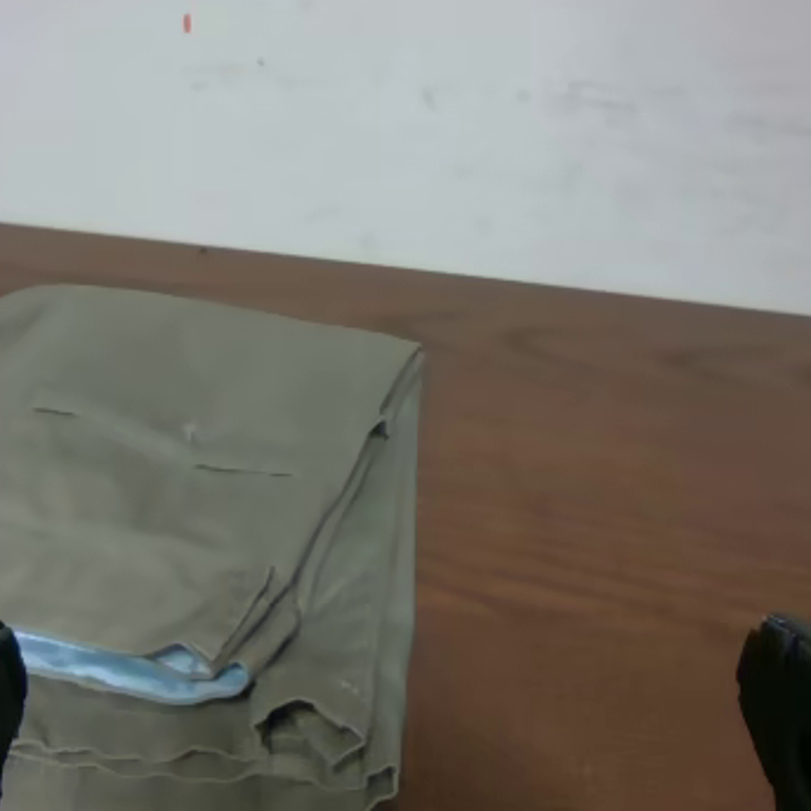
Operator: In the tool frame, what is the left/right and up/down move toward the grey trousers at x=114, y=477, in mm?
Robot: left 116, then down 107
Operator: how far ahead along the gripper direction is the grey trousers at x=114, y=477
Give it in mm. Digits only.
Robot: 207
